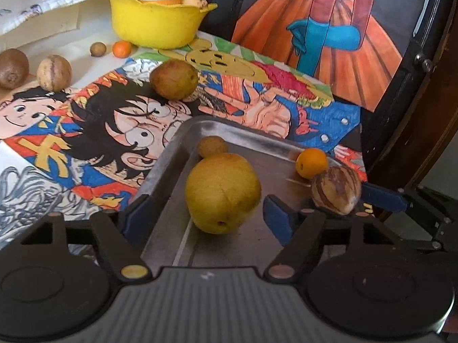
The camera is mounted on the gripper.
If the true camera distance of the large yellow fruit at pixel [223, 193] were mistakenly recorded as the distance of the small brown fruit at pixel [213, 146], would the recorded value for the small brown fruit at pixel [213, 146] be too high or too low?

Too low.

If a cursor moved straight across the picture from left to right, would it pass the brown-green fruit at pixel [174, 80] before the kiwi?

No.

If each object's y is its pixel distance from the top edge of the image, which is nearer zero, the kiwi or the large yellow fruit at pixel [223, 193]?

The kiwi.

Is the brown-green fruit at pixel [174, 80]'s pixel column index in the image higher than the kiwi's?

Yes.

